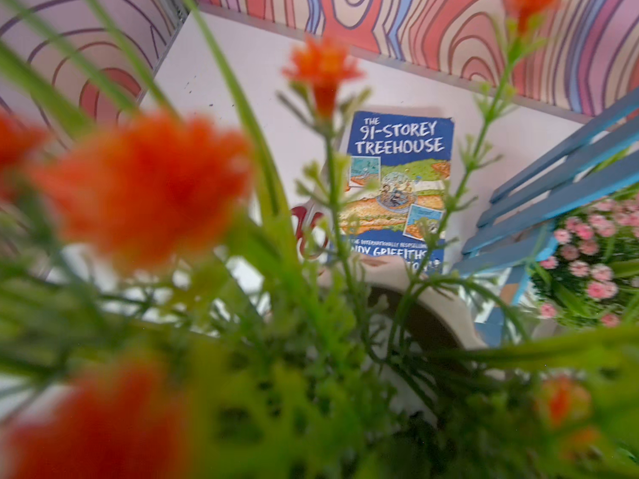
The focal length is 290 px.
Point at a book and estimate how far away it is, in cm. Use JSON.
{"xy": [400, 146], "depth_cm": 36.3}
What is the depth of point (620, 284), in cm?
18.8
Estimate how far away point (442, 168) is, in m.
0.352
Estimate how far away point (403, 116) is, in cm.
37.3
